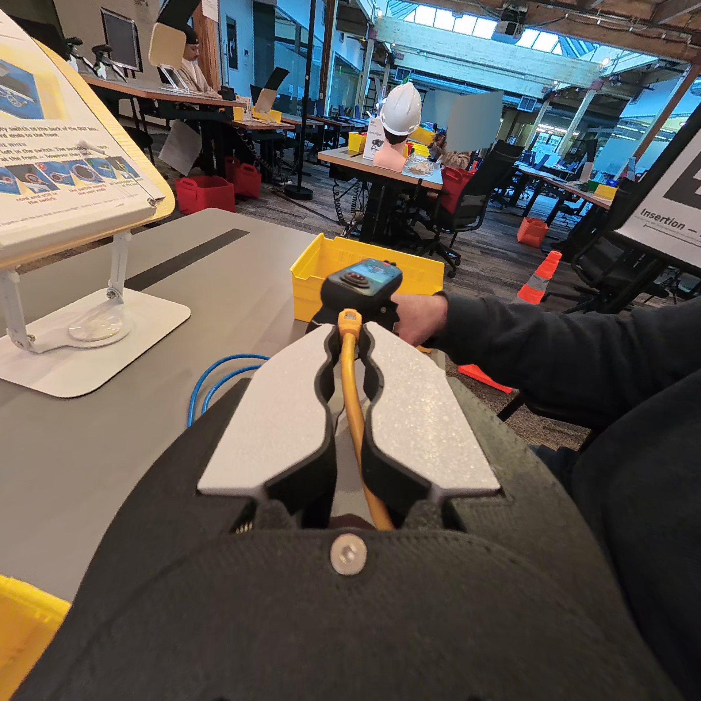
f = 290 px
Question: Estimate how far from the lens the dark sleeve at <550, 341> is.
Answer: approximately 38.4 cm

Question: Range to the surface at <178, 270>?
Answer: approximately 61.8 cm

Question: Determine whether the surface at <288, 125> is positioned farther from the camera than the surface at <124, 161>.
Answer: yes

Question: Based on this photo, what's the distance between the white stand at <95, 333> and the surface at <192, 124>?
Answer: approximately 368.8 cm

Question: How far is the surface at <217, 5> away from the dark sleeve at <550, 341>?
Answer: approximately 508.6 cm

